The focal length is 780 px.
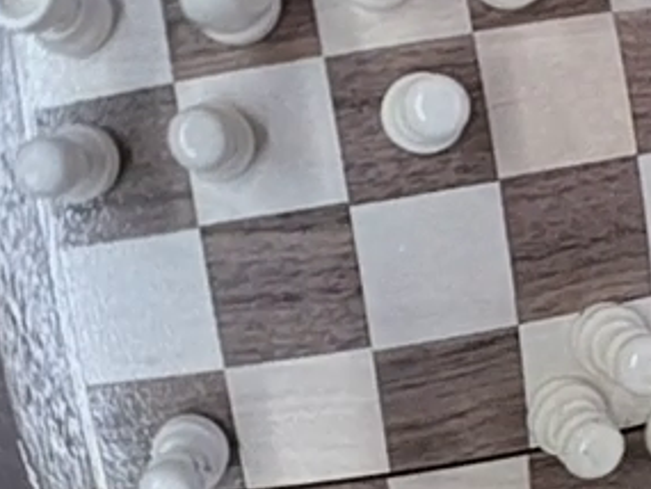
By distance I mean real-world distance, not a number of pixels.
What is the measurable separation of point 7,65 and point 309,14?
6.4 cm

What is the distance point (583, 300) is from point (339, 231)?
0.053 metres

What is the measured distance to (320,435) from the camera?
16.0 centimetres

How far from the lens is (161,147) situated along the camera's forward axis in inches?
6.02

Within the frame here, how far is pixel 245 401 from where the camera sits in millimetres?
159

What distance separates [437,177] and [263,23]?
4.5 cm

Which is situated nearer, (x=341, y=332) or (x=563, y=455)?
(x=563, y=455)

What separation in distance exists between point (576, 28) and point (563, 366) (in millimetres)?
70

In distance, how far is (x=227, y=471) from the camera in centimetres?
16.2

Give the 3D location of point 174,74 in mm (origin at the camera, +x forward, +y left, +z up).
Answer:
(151, 30, 34)

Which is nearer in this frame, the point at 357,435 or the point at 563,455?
the point at 563,455

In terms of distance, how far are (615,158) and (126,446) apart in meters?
0.120

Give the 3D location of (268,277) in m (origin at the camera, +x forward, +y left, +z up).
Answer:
(0.156, 0.011, -0.007)

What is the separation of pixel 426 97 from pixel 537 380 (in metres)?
0.068

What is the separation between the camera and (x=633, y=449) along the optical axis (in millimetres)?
160

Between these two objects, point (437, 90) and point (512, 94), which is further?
point (512, 94)

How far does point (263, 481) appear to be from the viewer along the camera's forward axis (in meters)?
0.162

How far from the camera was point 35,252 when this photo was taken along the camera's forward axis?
156 millimetres

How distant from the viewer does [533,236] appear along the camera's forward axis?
15.4cm

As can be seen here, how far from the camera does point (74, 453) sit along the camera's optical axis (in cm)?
16.2

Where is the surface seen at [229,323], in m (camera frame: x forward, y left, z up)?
(0.157, 0.019, -0.016)
